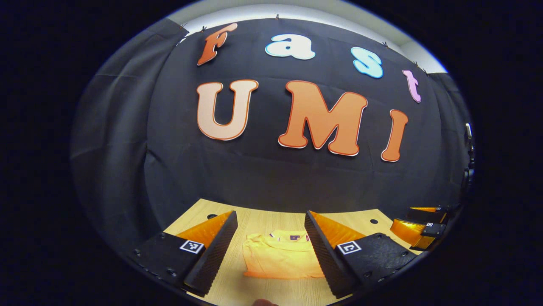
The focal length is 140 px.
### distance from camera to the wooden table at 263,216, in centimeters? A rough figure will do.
62 centimeters.

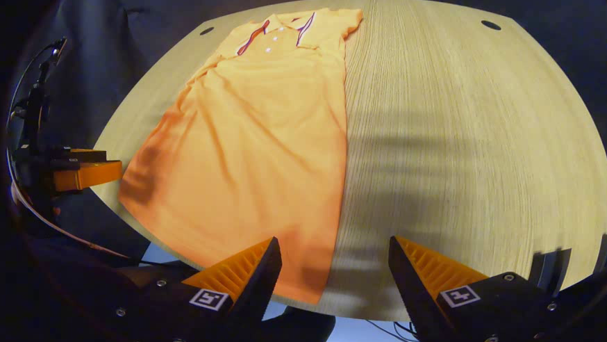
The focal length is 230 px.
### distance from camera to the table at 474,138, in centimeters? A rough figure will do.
18 centimeters.

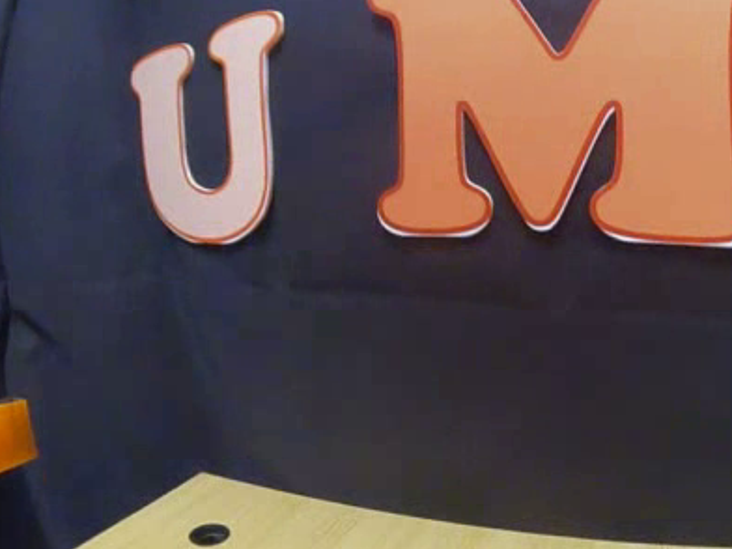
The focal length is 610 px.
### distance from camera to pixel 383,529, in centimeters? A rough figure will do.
65 centimeters.

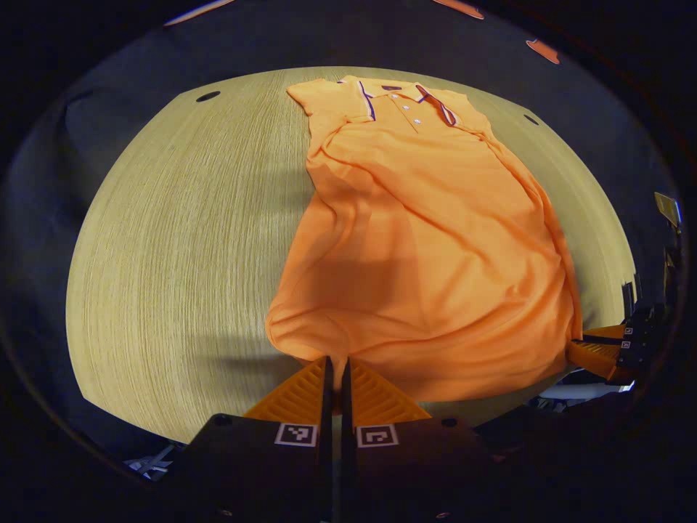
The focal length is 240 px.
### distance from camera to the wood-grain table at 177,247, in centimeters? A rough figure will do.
17 centimeters.

